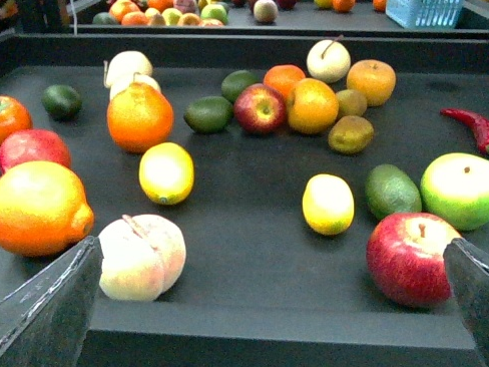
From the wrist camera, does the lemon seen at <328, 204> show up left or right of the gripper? right
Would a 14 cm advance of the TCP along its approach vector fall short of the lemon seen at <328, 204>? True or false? true
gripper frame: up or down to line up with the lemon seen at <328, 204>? down
